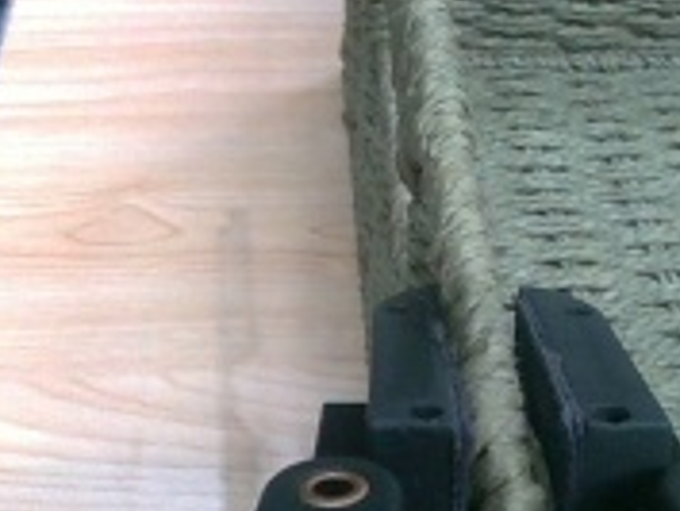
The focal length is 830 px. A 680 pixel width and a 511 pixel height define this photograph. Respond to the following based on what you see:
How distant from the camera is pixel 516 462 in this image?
0.083m

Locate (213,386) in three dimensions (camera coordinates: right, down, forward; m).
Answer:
(-0.032, 0.033, 0.211)

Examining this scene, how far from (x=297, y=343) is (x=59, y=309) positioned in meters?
0.064

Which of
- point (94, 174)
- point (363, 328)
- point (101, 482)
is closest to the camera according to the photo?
point (101, 482)

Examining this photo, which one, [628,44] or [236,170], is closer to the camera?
[236,170]

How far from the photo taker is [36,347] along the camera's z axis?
0.218 meters

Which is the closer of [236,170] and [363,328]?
[363,328]

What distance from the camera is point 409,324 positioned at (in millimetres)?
101

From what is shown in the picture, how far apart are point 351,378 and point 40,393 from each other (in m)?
0.077

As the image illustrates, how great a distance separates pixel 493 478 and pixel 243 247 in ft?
0.549

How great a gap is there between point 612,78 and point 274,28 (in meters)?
0.121

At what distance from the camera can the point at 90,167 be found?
26.3 cm

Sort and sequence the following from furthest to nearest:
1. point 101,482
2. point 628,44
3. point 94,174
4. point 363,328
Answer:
1. point 628,44
2. point 94,174
3. point 363,328
4. point 101,482

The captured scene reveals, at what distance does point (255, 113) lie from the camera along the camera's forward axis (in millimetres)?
281

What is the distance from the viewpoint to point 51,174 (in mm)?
261

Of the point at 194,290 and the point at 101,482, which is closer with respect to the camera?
the point at 101,482

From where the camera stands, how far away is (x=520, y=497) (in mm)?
80

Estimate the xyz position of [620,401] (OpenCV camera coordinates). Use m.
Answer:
(0.028, 0.014, 0.079)

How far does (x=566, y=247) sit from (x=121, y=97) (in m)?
0.154

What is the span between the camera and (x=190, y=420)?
205 mm

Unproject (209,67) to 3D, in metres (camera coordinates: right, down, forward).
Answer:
(-0.044, -0.064, 0.296)

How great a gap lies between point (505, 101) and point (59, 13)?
0.164 meters

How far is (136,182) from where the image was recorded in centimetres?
25.9
